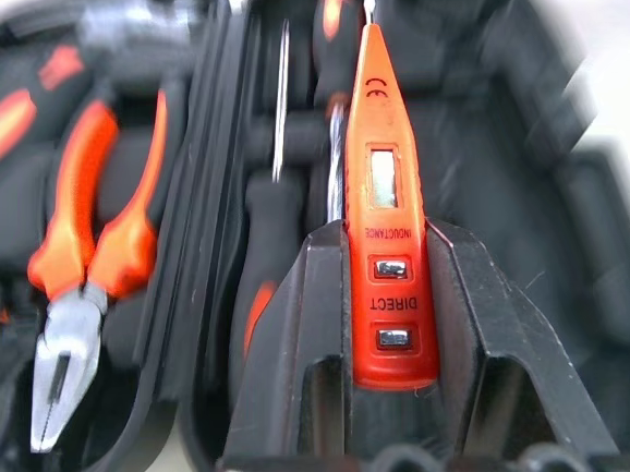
What's the distance to the orange tester screwdriver at [384, 221] from the camera position (inches)? Round it. Just the number. 4
Quick one: is the orange tester screwdriver at [384, 221] under 1.6 inches wide? Yes.
Estimate depth: the slim tester screwdriver at [382, 198]. Measure in inches. Round it. Just the number. 4
